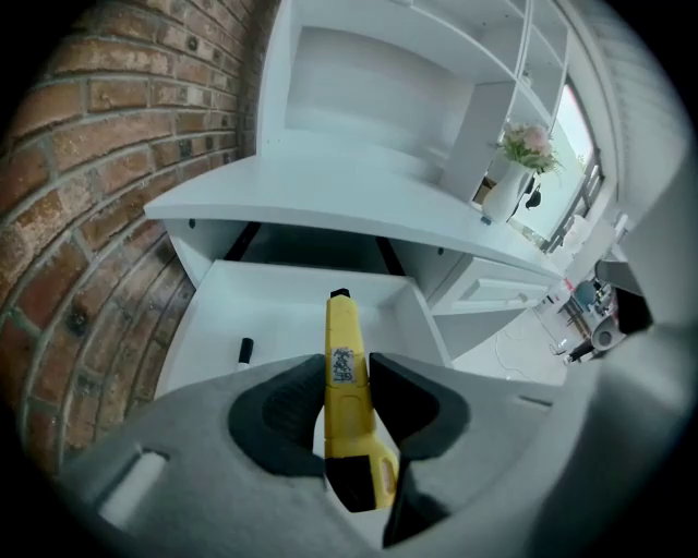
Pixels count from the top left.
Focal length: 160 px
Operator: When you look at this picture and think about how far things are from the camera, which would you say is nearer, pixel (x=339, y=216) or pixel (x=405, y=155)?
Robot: pixel (x=339, y=216)
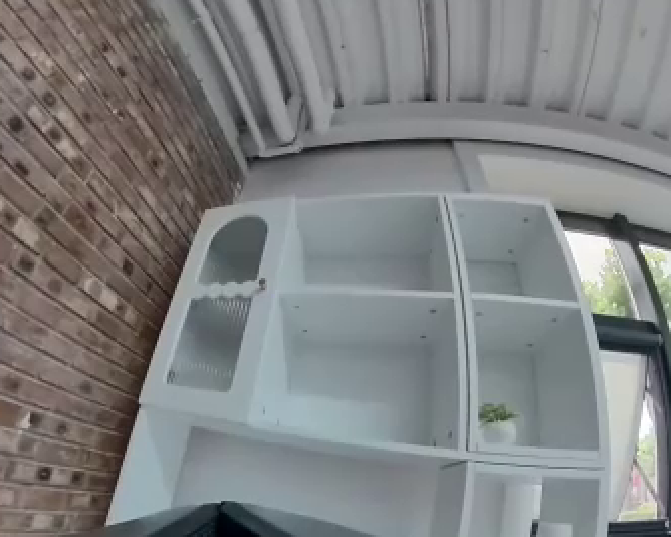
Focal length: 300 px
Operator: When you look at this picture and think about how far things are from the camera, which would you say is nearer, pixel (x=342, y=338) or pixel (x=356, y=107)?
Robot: pixel (x=342, y=338)
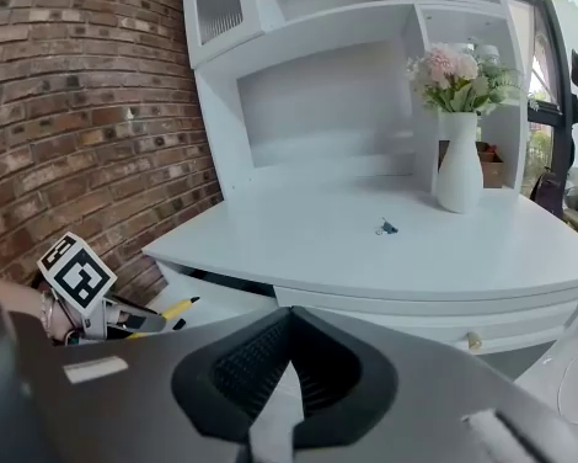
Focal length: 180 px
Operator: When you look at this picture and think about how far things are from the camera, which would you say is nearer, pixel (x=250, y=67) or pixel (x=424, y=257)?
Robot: pixel (x=424, y=257)
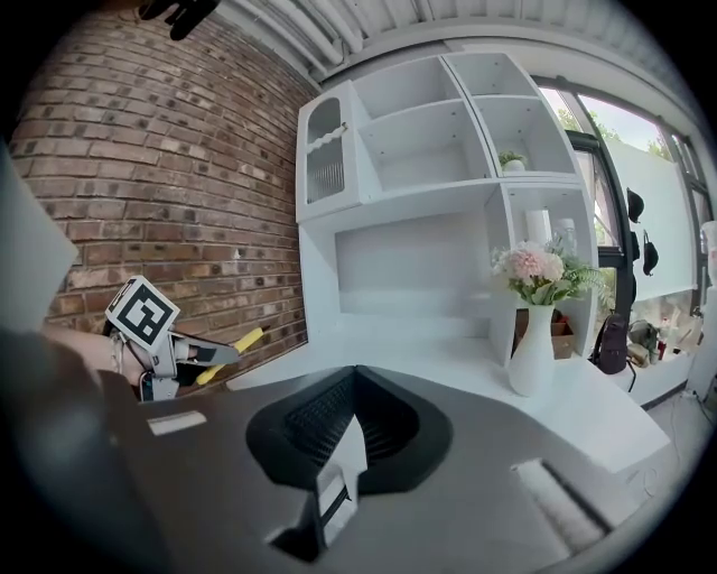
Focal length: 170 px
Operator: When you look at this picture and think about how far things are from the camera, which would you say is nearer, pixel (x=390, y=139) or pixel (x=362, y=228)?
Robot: pixel (x=390, y=139)
